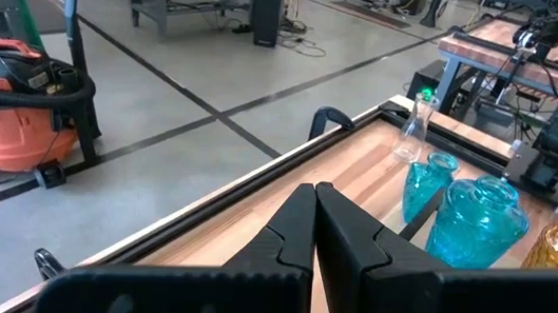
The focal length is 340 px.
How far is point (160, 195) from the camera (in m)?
1.714
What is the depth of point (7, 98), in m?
1.392
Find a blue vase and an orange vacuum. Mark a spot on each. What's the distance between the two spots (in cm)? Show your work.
Blue vase: pixel (481, 217), depth ~ 28.1 cm
Orange vacuum: pixel (20, 98), depth ~ 141.2 cm
Gap across the image ~ 129.3 cm
Depth gap = 141.2 - 28.1 = 113.1 cm
Total distance = sqrt(gap across the image**2 + depth gap**2) = sqrt(129.3**2 + 113.1**2) = 171.8 cm
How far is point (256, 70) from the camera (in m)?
3.222
